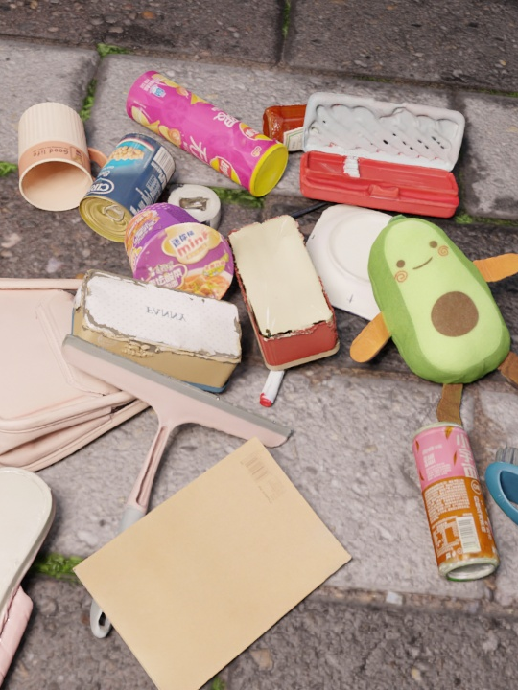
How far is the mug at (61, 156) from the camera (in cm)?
106.2
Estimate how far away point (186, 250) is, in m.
0.91
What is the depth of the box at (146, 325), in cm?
89.7
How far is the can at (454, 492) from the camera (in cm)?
85.5
